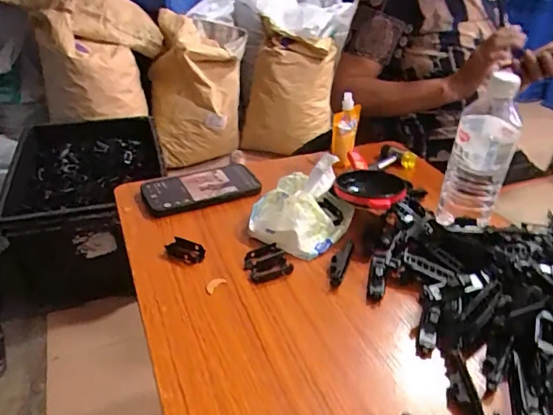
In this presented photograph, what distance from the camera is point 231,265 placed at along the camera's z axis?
21.64 inches

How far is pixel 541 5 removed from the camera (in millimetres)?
2341

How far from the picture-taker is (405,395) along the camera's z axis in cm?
40.8

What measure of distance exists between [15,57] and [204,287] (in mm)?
2278

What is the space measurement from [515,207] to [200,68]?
166.9cm

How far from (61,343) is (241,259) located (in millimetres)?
934

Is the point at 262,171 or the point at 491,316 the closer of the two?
the point at 491,316

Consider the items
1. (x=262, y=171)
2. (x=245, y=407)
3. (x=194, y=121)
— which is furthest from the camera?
(x=194, y=121)

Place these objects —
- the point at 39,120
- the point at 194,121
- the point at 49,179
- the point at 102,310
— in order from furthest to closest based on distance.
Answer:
the point at 194,121, the point at 39,120, the point at 49,179, the point at 102,310

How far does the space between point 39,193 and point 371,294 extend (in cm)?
128.7

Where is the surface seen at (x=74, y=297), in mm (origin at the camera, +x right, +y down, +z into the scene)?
(-718, 321, 1708)

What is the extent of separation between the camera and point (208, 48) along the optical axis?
6.515 ft

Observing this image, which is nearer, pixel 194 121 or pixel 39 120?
pixel 39 120

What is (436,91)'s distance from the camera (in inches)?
34.04

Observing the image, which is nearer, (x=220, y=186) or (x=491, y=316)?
(x=491, y=316)

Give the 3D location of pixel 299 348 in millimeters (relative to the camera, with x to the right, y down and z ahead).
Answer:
(22, 137, 451)

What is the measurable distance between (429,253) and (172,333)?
305 mm

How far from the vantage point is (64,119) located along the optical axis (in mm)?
1836

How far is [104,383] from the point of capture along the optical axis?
1.186 m

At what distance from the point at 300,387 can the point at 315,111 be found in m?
1.875

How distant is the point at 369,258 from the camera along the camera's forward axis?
564mm

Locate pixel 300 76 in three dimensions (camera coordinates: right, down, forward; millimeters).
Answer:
(107, -586, 2081)

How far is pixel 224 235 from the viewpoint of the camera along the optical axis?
61.5cm
